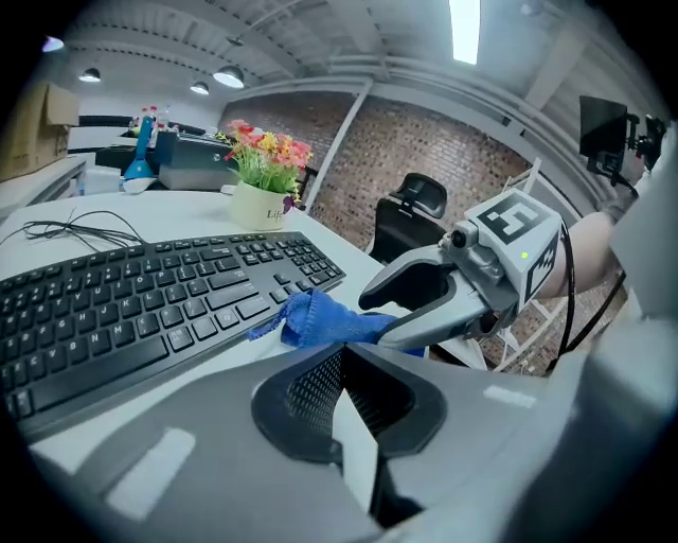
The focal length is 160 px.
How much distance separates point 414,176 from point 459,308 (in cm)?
92.2

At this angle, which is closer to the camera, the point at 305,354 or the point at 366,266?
the point at 305,354

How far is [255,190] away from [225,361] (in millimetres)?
267

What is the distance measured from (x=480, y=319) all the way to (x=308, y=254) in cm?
23.3

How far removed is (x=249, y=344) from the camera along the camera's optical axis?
0.379 ft

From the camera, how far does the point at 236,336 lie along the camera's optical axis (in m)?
0.106

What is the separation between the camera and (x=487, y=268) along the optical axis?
0.103m

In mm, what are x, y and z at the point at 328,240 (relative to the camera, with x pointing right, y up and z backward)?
(-31, 73, -414)

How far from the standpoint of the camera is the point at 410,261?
163 millimetres

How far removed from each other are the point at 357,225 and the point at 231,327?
84.31 inches

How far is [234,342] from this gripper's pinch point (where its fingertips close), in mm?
95

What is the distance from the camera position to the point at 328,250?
1.170ft

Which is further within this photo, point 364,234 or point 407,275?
point 364,234

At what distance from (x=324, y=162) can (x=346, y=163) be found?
32.4 cm

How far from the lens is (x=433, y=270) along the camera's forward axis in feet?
0.500

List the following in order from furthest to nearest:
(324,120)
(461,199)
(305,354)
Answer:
(324,120), (461,199), (305,354)

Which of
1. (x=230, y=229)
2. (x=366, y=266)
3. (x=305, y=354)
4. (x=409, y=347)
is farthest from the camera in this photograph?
(x=366, y=266)

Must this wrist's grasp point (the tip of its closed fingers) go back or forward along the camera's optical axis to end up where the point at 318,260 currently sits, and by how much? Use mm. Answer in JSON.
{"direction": "forward", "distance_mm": 140}

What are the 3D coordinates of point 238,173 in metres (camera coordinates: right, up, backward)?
(-0.182, 0.169, -0.234)

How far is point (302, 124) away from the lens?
2.172 m

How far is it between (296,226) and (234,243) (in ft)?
0.764

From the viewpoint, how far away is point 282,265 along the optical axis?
0.195 m

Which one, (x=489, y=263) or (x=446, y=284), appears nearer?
(x=489, y=263)

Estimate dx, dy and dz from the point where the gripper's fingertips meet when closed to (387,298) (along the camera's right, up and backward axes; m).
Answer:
(0.043, 0.020, -0.060)

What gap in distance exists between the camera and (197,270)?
11.9 centimetres

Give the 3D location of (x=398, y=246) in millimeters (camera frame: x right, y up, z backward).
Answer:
(377, 138, -998)

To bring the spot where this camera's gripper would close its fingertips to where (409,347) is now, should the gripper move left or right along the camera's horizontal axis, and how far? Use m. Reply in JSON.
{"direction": "right", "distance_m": 0.045}
